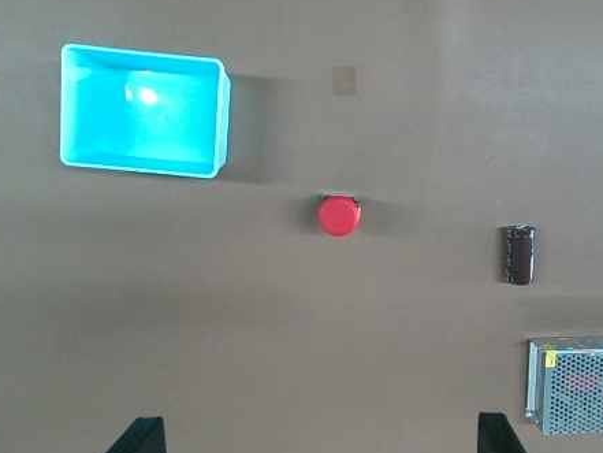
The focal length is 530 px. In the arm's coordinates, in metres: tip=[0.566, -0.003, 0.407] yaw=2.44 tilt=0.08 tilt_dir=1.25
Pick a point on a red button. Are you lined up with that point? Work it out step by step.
Red button: pixel (339, 214)
Where the gripper would land: (336, 233)
Gap right in the image ≈ 0.004 m
Gap up in the image ≈ 0.019 m
Image right, in the arm's axes = (cos(yaw), sin(yaw)) = (cos(2.44), sin(2.44)) = (-0.764, 0.645)
Image up, in the arm's axes = (-sin(yaw), cos(yaw)) = (-0.645, -0.764)
Move = gap right * image right + gap up * image up = 0.004 * (-0.764, 0.645) + 0.019 * (-0.645, -0.764) = (-0.015, -0.012) m
Target = tip + move = (0.566, -0.003) + (-0.015, -0.012) = (0.551, -0.015) m
Distance to move = sqrt((-0.015)^2 + (-0.012)^2) = 0.019 m
Lined up (within 0.02 m)? 0.019 < 0.02, so yes
